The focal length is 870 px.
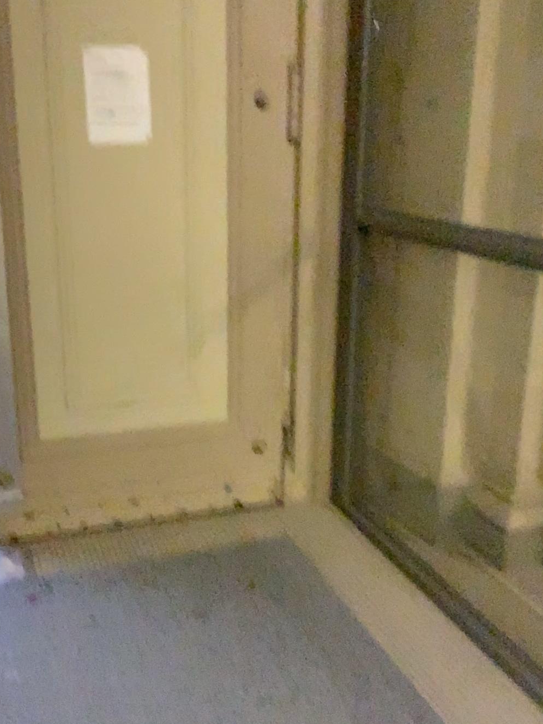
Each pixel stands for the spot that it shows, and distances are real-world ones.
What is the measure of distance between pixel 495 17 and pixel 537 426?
1.31m

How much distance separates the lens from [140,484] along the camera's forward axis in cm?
315

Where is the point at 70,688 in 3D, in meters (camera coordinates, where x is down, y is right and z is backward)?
(0.89, -0.54, -2.34)

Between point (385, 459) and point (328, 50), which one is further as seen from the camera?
point (385, 459)

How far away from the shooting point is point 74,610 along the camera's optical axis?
2.74 metres

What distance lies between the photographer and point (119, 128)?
285 cm

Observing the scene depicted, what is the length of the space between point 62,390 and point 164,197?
0.75 meters

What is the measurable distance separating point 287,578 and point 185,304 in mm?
1014

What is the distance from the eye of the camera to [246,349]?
317 cm

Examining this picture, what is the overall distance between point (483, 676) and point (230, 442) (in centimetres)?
124

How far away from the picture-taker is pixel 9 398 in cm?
292

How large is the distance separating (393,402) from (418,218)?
26.9 inches

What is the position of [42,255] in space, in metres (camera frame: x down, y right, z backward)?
(-0.35, -0.75, -2.86)

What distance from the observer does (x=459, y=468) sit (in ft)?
10.1

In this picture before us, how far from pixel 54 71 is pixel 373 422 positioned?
1662 mm

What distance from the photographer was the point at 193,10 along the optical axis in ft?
9.31

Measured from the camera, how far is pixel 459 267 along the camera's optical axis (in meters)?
2.96

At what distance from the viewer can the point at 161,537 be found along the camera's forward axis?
3173 millimetres

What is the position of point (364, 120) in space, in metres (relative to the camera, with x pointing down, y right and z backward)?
(-0.85, 0.33, -3.06)
